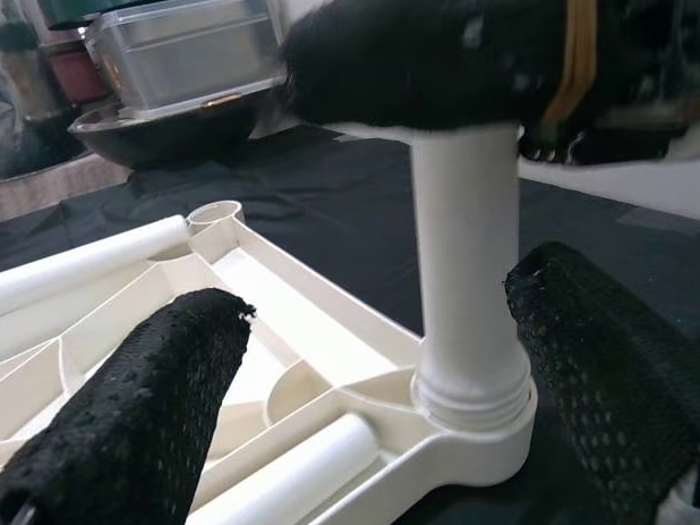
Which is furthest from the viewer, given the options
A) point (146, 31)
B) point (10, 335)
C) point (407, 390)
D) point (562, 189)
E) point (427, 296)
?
point (146, 31)

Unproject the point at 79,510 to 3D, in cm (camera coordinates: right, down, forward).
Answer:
(-3.1, 2.8, 5.3)

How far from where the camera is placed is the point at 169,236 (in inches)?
15.89

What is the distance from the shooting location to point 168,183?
0.666 metres

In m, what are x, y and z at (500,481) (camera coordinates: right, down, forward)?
(0.062, 0.091, 0.192)

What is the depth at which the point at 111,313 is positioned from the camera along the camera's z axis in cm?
33.7

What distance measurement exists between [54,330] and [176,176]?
1.283 ft

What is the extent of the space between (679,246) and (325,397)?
0.273m

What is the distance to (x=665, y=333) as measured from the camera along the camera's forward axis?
65mm

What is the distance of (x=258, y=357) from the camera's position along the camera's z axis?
28.3cm

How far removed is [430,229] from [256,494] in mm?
116

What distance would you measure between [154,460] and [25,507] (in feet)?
0.046

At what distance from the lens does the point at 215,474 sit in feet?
0.604

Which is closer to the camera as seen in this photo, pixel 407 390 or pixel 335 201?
pixel 407 390

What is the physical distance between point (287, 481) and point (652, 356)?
0.493 ft

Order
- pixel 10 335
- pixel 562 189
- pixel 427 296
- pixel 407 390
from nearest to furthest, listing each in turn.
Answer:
pixel 427 296
pixel 407 390
pixel 10 335
pixel 562 189

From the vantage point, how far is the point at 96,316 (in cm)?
33.1

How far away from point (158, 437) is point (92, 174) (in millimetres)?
1060

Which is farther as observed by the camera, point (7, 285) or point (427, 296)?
point (7, 285)

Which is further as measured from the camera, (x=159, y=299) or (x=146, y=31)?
(x=146, y=31)

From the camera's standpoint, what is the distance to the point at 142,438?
0.059 meters

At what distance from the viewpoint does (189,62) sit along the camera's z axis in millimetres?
699

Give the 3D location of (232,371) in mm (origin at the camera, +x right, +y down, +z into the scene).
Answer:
(-24, 22, 95)
